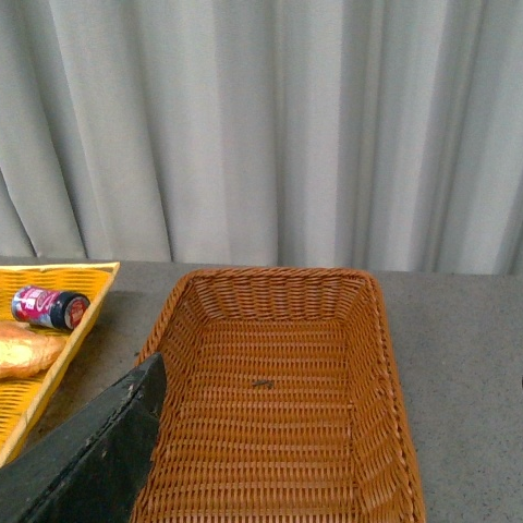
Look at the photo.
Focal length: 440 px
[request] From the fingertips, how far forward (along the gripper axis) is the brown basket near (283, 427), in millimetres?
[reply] about 201 millimetres
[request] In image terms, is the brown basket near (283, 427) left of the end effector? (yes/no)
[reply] yes
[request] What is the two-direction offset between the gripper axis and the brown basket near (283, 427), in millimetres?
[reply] 24 millimetres to the left, 265 millimetres down
